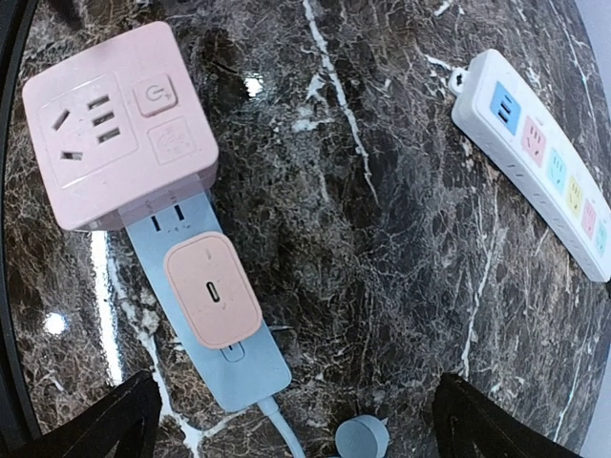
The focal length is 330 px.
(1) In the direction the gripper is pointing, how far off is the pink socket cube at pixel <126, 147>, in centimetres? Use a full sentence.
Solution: The remaining forward travel before the fingers are even with the pink socket cube at pixel <126, 147> is 3.1 cm.
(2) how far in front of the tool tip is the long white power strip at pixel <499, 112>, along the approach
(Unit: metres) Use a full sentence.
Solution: Along the tool axis, the long white power strip at pixel <499, 112> sits beyond the tool tip by 0.163 m.
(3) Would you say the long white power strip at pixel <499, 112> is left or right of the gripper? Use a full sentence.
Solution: To center on the long white power strip at pixel <499, 112>, the arm must translate right.
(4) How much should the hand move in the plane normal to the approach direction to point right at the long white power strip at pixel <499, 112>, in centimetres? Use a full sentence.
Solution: The sideways and vertical offset from the gripper's axis to the long white power strip at pixel <499, 112> is 15.4 cm to the right and 8.0 cm up.
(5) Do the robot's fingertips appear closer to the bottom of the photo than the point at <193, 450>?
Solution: No.
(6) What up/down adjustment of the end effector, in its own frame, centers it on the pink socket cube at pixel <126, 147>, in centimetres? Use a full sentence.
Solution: For the arm to point straight at the pink socket cube at pixel <126, 147>, its up/down shift in gripper coordinates is 7.1 cm up.
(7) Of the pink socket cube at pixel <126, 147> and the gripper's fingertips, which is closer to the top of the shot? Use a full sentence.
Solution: The pink socket cube at pixel <126, 147> is closer to the top edge than the gripper's fingertips.
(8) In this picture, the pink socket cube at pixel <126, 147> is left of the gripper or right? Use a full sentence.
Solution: To line up with the pink socket cube at pixel <126, 147>, the gripper must shift left.
